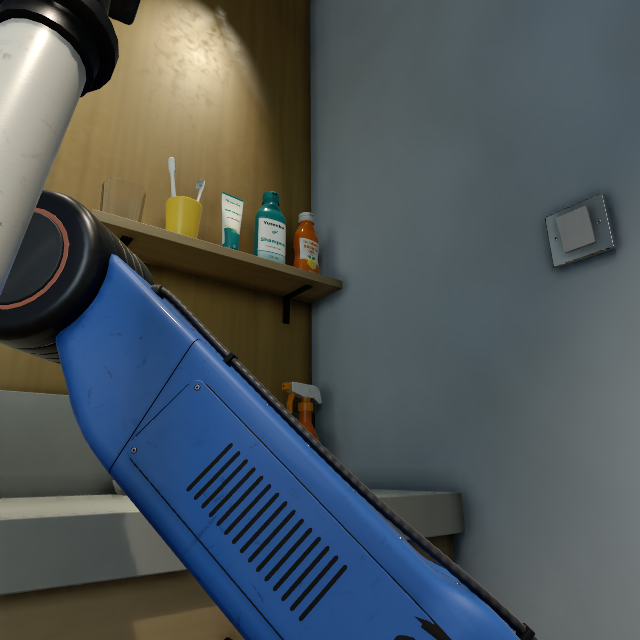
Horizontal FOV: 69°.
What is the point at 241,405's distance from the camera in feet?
0.992

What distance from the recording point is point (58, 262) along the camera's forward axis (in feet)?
1.073

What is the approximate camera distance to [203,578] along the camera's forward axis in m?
0.273

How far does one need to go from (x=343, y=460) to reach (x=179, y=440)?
0.761 metres

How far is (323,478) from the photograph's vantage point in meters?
0.285

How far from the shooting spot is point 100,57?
240mm

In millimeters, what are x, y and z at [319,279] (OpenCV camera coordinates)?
(-1, -94, 1080)

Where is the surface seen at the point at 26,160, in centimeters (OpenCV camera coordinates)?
(-11.7, -6.4, 18.6)

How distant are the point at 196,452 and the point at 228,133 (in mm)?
1070

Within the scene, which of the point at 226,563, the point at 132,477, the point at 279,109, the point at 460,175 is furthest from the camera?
the point at 279,109

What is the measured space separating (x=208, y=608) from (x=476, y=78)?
38.00 inches

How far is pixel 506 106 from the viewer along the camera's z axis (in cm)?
82.8

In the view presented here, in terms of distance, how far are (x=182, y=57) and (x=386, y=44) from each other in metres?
0.508

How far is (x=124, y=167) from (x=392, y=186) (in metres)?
0.581

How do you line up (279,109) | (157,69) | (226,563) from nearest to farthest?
(226,563) < (157,69) < (279,109)

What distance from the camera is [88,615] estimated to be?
441mm

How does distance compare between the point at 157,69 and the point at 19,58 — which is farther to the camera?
the point at 157,69

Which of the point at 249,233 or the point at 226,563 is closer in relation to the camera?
the point at 226,563

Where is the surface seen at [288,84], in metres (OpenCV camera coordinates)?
(-0.093, -0.693, 1.376)

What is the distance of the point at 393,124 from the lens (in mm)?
1076

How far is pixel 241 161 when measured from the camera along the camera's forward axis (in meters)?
1.196

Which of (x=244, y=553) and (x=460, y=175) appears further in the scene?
(x=460, y=175)

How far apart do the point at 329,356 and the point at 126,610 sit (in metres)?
0.717
